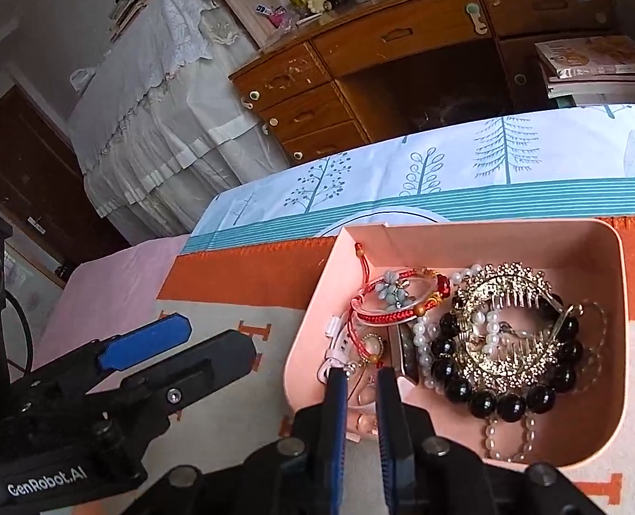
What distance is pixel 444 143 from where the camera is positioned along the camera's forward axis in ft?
1.085

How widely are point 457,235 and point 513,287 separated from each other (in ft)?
0.156

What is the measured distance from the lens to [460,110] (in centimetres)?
110.9

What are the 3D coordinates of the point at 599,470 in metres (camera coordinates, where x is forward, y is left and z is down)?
(0.105, -0.135, 0.103)

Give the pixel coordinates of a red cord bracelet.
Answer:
[399,293]

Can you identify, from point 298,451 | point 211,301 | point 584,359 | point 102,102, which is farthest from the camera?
point 102,102

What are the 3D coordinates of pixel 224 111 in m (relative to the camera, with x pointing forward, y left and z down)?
(1.229, 0.363, -0.557)

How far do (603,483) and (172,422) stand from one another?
351 millimetres

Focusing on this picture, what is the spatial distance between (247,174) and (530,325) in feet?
4.249

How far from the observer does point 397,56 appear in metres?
0.859

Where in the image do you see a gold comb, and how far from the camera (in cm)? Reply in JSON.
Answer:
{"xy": [508, 316], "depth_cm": 18.6}

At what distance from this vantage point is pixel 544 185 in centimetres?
23.1

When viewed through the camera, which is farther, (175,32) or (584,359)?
(175,32)

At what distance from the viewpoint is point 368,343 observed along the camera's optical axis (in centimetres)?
22.4

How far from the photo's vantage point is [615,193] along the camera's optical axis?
187 millimetres

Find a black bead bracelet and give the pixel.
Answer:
(508, 402)

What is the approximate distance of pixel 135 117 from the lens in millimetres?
1371

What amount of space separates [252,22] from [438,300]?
1425 mm

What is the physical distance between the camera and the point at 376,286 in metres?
0.238

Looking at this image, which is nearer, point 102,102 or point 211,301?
point 211,301
